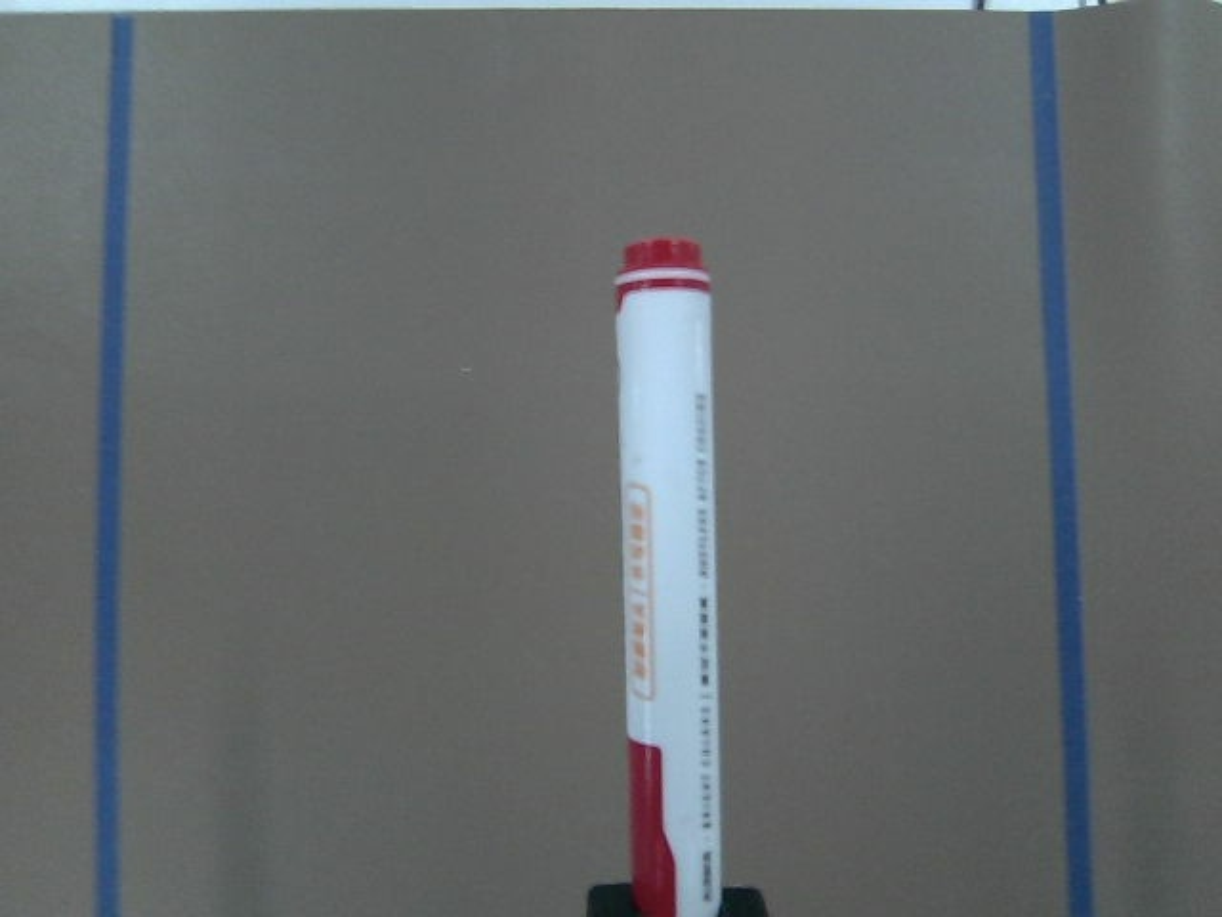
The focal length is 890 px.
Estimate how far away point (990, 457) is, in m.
0.366
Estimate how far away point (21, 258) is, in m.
0.380
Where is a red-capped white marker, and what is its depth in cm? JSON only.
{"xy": [663, 316], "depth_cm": 12.9}
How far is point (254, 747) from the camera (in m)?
0.370
